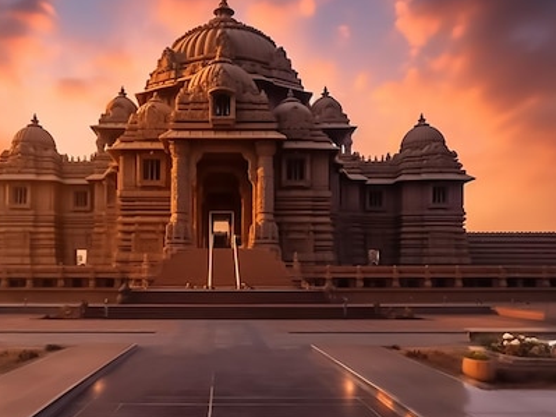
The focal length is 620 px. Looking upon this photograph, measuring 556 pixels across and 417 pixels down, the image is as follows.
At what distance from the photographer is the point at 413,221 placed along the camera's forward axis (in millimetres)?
52974

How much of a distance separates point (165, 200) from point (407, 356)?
30432mm

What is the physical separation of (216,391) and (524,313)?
782 inches

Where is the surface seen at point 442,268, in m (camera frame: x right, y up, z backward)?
(9.93, -3.63, -39.06)

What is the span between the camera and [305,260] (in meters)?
42.5

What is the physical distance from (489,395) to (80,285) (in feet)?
103

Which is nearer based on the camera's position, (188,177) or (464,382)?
(464,382)

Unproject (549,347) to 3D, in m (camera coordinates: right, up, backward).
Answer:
(5.19, -2.67, -12.56)

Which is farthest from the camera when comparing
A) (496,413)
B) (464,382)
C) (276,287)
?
(276,287)

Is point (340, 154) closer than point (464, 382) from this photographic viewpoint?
No

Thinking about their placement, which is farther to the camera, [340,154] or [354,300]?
[340,154]

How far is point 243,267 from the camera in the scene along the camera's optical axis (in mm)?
34238

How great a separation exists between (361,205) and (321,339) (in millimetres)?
38038

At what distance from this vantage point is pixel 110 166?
159ft

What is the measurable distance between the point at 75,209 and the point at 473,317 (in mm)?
36604

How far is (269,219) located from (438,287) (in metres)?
11.0

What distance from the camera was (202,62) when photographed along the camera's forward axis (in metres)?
52.1

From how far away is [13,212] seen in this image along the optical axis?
167 feet

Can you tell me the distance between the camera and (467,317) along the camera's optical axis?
2765 cm

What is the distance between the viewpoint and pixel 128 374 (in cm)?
1125

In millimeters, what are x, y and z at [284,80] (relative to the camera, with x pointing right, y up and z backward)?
(573, 11145, -54256)

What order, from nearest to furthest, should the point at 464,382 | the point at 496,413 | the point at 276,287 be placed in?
the point at 496,413
the point at 464,382
the point at 276,287

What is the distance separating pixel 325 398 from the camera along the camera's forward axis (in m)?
9.49
